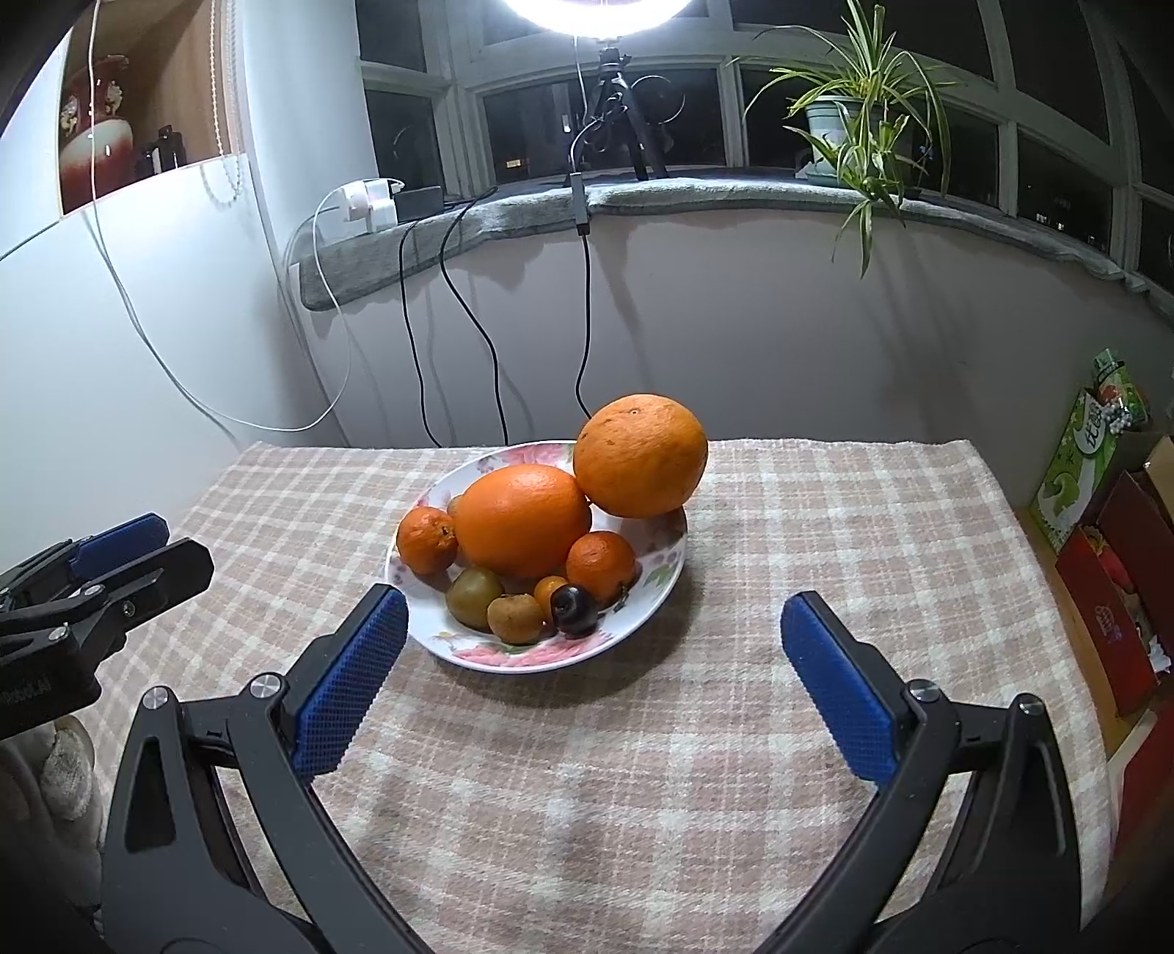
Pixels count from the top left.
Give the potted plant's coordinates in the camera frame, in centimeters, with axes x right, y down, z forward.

(23.1, -26.2, 24.4)

